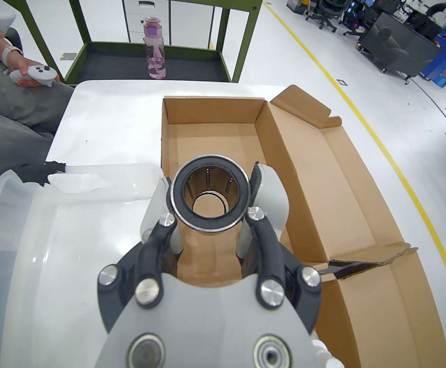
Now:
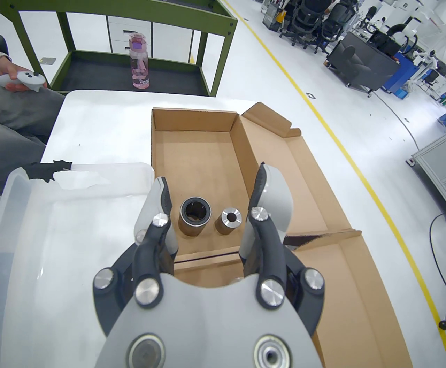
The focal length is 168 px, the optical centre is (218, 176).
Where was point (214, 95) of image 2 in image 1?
[237, 81]
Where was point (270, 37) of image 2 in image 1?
[295, 20]
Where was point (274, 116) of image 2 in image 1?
[310, 103]
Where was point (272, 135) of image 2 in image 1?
[306, 126]
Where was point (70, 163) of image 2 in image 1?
[64, 165]
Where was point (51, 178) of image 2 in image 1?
[46, 181]
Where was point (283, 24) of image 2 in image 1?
[310, 6]
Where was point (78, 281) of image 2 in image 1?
[80, 298]
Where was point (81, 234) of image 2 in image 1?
[84, 243]
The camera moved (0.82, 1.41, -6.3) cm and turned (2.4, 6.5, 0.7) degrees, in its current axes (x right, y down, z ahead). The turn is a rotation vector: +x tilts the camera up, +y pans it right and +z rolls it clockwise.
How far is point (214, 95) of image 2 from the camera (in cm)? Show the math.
Same point in image 1: (237, 81)
Lens distortion: small
With the camera's turn undone = (237, 81) rotated by (-2.4, -6.5, -0.7) degrees = (217, 90)
Parallax in y = 90 − 95 = -5 px, too small to triangulate
Estimated depth ≈ 71.9 cm
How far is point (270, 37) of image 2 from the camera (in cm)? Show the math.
Same point in image 1: (295, 20)
Lens distortion: too large to triangulate
Estimated depth ≈ 309.5 cm
